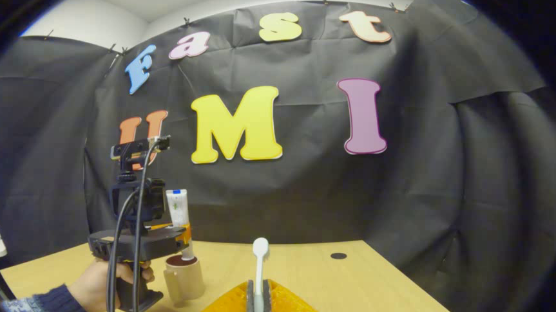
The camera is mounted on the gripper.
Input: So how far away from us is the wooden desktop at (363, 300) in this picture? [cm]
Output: 30 centimetres
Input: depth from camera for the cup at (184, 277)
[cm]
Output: 31 centimetres
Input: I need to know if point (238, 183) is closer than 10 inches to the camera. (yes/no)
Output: no
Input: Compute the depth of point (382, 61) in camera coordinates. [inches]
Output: 27 inches
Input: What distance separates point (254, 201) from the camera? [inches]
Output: 29 inches
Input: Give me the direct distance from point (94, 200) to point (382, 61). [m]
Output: 1.64 metres
